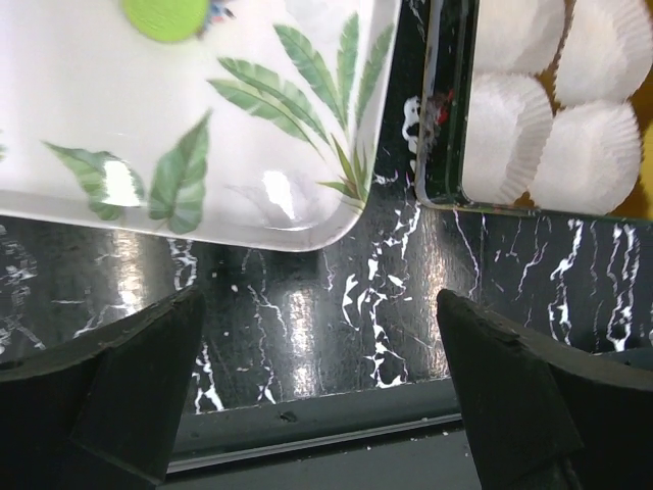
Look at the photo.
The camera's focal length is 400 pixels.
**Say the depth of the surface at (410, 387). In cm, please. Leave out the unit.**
29.9

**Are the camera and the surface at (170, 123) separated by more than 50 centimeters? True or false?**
False

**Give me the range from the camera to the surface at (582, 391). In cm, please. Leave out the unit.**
6.8

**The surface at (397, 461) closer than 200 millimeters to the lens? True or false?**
False

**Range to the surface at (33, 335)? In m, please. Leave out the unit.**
0.228

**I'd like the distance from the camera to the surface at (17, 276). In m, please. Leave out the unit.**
0.223

